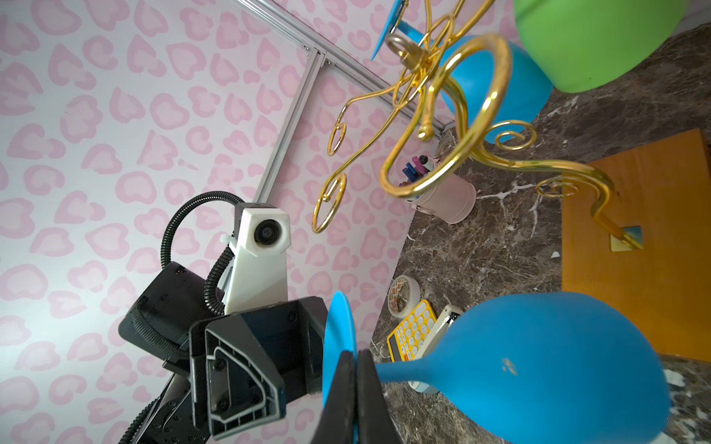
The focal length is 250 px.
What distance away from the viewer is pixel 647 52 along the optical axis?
0.565 feet

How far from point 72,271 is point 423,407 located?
0.734 meters

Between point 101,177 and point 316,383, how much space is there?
0.626 m

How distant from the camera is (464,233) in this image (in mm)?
506

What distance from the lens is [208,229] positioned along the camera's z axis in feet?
1.919

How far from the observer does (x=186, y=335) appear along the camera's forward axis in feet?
0.747

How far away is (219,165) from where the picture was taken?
584 mm

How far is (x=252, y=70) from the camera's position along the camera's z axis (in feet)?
1.945

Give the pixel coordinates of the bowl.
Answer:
[538,366]

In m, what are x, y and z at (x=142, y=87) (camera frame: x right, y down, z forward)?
(-0.445, -0.267, 0.525)

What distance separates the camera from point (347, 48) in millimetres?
618

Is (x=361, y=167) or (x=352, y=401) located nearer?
(x=352, y=401)

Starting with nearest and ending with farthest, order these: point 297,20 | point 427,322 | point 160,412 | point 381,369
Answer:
point 381,369, point 160,412, point 427,322, point 297,20

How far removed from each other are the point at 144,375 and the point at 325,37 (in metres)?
0.848

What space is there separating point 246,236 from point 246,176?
1.568 feet

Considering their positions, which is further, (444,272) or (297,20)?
(297,20)

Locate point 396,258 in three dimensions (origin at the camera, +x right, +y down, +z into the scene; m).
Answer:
(0.132, 0.102, 0.759)

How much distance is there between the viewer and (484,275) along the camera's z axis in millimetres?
433
